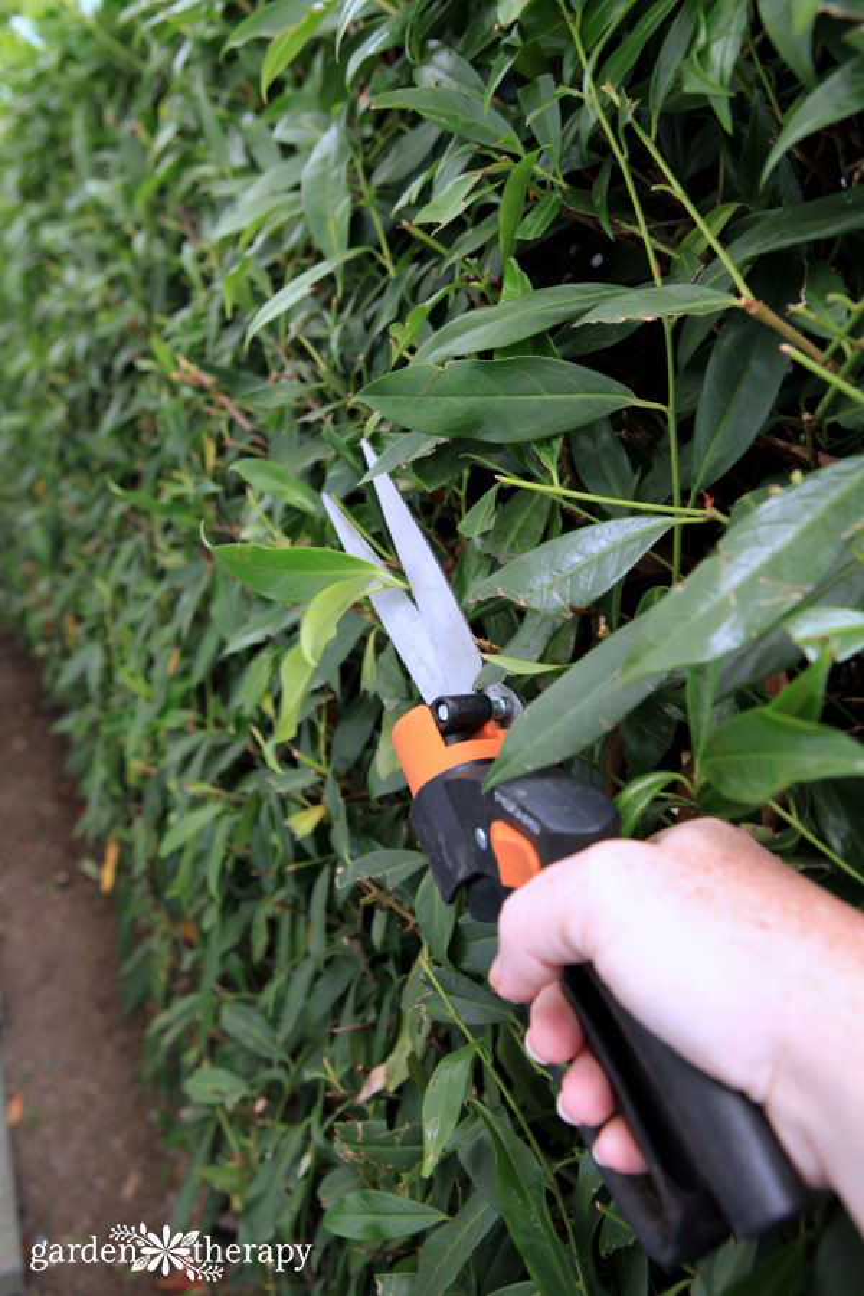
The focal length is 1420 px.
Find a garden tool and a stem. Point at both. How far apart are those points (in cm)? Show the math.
Garden tool: at (501, 857), depth ~ 47.9 cm
Stem: at (674, 442), depth ~ 50.9 cm
Gap across the image ~ 15.7 cm
Depth gap = 50.9 - 47.9 = 3.0 cm
Total distance = sqrt(gap across the image**2 + depth gap**2) = sqrt(15.7**2 + 3.0**2) = 16.0 cm
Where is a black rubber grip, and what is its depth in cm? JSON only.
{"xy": [655, 1082], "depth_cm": 42.4}
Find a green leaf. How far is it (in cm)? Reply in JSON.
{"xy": [496, 399], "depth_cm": 52.1}
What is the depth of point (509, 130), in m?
0.56
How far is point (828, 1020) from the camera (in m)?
0.40
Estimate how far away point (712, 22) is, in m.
0.46
